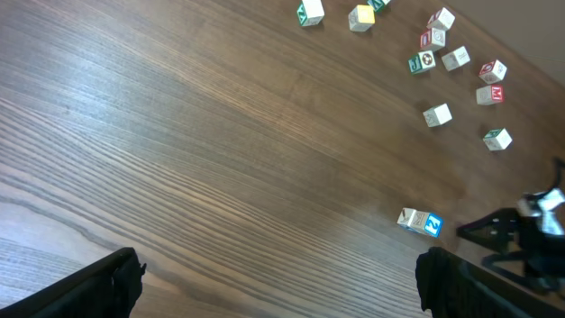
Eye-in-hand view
Q1. Which of these is closer to the viewer: the surface at [35, 123] or the surface at [410, 147]?
A. the surface at [35, 123]
B. the surface at [410, 147]
A1. A

Q2. What is the true 3D distance from the surface at [444, 29] to the surface at [536, 100]?
A. 17.1 cm
B. 28.8 cm
A2. B

Q3. From the surface at [107, 139], how far is the surface at [35, 123]?
A. 4.5 cm
B. 15.3 cm
C. 8.3 cm
D. 28.1 cm
A3. C

Q4. Which is nearest the camera out of the surface at [444, 29] and the surface at [268, 158]?
A. the surface at [268, 158]
B. the surface at [444, 29]
A4. A

Q5. How far is the surface at [536, 100] from where the picture was taken?
A. 110.7 cm
B. 62.3 cm
A5. B

Q6. Need depth of the surface at [199, 135] from the camera.
A. 89.8 cm
B. 41.9 cm
A6. B

Q7. camera to the surface at [107, 139] distance pls
A. 38.6 cm
B. 19.1 cm
A7. A

Q8. If I drew a straight line from the surface at [199, 135] to the surface at [268, 158], how long would it be?
A. 23.1 cm
B. 50.6 cm
C. 110.9 cm
D. 10.5 cm
A8. D

